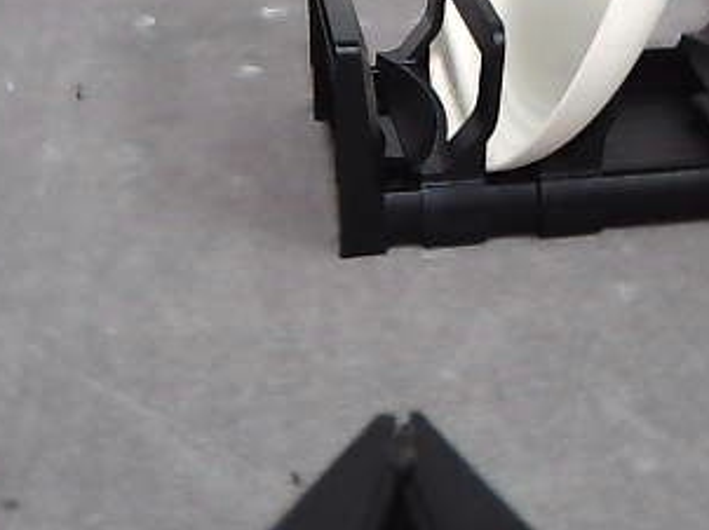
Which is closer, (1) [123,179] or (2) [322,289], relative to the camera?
(2) [322,289]

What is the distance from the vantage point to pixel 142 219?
1.268 ft

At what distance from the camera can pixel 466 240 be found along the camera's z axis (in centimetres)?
37.0

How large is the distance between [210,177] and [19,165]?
0.07 metres

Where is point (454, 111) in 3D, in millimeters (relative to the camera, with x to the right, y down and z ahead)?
(39, -60, 411)

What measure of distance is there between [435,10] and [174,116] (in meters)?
0.12

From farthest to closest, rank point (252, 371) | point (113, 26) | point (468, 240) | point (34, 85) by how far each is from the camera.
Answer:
point (113, 26) > point (34, 85) > point (468, 240) > point (252, 371)

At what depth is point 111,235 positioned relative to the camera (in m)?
0.38

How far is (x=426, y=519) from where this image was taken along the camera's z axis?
0.330 feet

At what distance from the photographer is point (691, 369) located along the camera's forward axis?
317 millimetres

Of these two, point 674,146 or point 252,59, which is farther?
point 252,59

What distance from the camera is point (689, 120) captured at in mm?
434

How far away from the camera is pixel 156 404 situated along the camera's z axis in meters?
0.31

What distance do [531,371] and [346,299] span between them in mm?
66

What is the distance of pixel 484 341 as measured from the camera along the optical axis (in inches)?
12.93

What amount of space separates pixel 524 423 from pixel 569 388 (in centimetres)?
2.1

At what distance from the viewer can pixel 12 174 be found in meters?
0.41

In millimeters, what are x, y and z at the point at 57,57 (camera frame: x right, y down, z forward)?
(-138, -97, 500)

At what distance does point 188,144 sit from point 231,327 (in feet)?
0.40

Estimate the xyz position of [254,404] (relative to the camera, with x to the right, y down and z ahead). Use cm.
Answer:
(-2.8, 4.0, 30.7)

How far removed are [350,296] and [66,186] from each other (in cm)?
12.8

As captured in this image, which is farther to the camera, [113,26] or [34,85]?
[113,26]

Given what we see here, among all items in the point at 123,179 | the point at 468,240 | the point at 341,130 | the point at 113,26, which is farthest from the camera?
the point at 113,26
